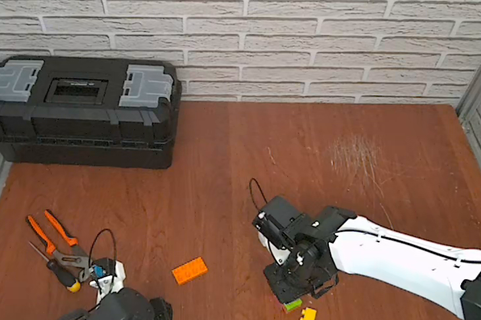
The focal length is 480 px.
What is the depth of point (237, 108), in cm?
124.0
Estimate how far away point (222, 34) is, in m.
1.104
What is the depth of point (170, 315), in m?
0.765
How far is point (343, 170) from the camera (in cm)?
111.2
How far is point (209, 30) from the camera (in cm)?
109.7
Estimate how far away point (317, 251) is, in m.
0.633
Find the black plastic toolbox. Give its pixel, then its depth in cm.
(84, 110), 98.4 cm
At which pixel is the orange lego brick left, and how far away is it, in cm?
(196, 267), 94.3 cm
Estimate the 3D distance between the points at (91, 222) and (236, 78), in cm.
50.0
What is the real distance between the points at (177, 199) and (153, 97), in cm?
23.1
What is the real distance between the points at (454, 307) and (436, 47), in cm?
79.8
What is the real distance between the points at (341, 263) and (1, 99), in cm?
76.7
